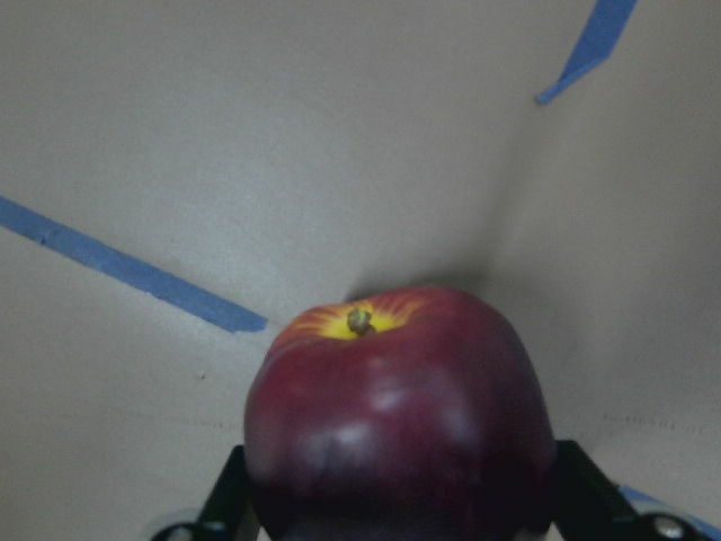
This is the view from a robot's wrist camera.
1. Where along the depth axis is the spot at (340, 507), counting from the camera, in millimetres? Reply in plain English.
The distance between the lens and the spot at (340, 507) is 108 mm.
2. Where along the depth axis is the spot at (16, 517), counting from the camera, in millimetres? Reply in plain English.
The distance between the lens and the spot at (16, 517) is 201 mm.
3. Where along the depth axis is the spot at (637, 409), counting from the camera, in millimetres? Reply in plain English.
The distance between the lens and the spot at (637, 409) is 159 mm.
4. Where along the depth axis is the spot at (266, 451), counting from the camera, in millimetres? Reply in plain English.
The distance between the lens and the spot at (266, 451) is 117 mm.
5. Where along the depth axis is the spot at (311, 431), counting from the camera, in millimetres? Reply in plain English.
The distance between the lens and the spot at (311, 431) is 109 mm.
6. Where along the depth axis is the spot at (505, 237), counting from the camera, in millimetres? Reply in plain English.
The distance between the lens and the spot at (505, 237) is 156 mm.
